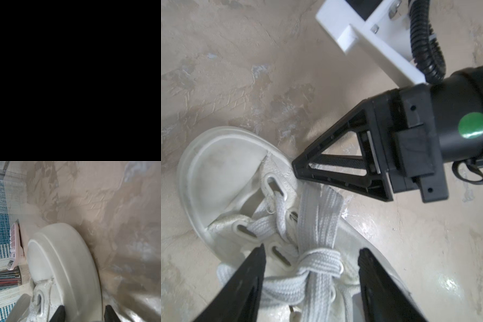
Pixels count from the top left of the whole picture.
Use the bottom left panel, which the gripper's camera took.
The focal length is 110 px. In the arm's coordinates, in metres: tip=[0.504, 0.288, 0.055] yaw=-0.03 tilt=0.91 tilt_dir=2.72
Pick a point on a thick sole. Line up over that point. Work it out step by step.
Thick sole: at (65, 257)
Going straight down, the gripper lands at: (91, 308)
Offset right in the image ≈ -0.021 m
Offset up in the image ≈ 0.041 m
Image right, in the arm's axes = (cos(yaw), sin(yaw)) = (cos(-0.03), sin(-0.03)) = (1.000, -0.030)
Image up, in the arm's axes = (-sin(yaw), cos(yaw)) = (0.030, 1.000)
Move = offset right × image right + offset up × image up = -0.021 × (1.000, -0.030) + 0.041 × (0.030, 1.000) = (-0.020, 0.042) m
New position = tip + move = (0.504, 0.288) + (-0.020, 0.042) = (0.484, 0.330) m
Distance to move = √((-0.020)² + 0.042²) = 0.047 m
Already lined up (within 0.02 m)? 0.047 ≥ 0.02, so no
